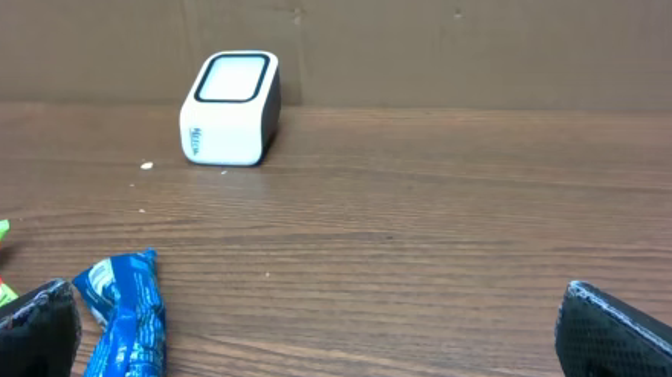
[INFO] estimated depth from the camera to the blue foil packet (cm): 31.1
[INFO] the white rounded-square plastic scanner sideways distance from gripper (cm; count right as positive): -8.9
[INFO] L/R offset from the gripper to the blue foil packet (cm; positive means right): -12.6
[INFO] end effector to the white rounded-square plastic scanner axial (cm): 40.8
